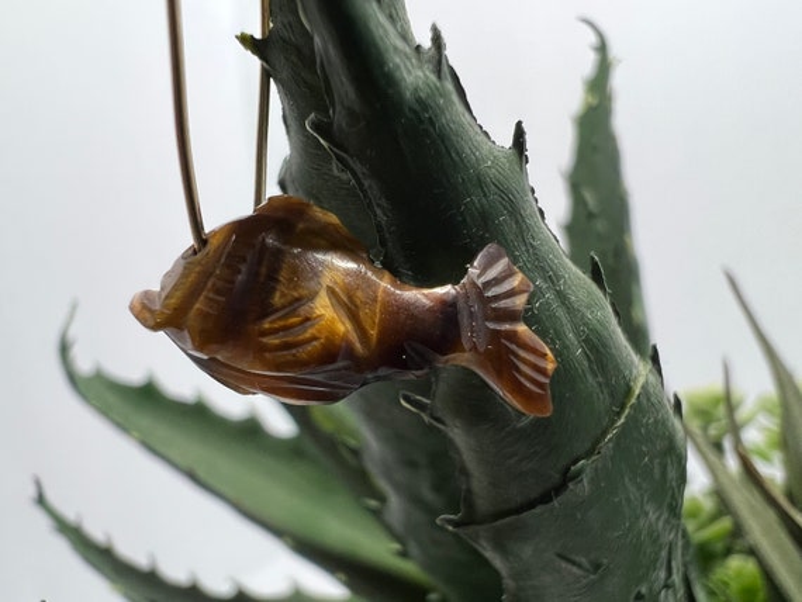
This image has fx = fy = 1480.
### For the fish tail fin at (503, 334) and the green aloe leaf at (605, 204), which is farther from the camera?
The green aloe leaf

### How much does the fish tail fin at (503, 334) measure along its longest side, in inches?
0.6 inches

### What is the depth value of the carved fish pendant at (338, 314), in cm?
13.4 centimeters

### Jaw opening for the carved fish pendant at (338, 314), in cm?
1.6 centimeters

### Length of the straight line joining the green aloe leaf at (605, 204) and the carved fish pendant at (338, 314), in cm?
9.7 centimeters

